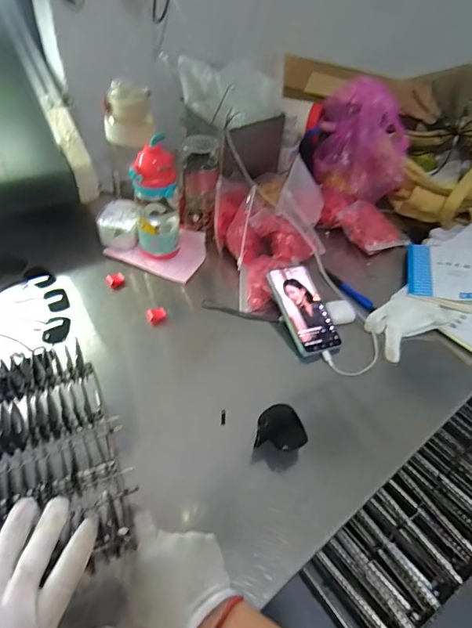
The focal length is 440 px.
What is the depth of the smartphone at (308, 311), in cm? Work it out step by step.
Opposite edges: (283, 268), (323, 352)
True size parallel to the image plane: about 15.3 cm
Size in pixels = sqrt((323 - 283)^2 + (352 - 268)^2) = 93 px
Distance from the camera = focal length * true size / size in pixels = 440 * 15.3 / 93 = 72.4 cm
